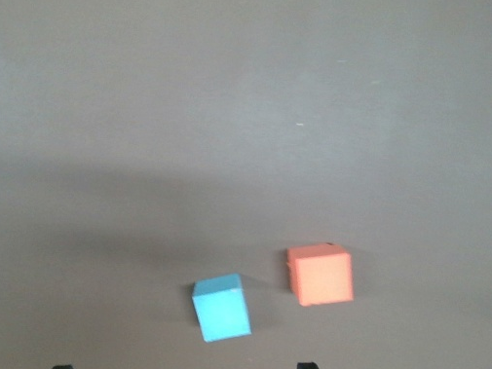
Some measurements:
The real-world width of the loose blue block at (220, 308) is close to 2.5in.
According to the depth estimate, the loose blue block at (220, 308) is 18.1in from the camera.
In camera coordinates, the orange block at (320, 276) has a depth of 17.5in.
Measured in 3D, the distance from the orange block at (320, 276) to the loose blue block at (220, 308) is 4.9in.
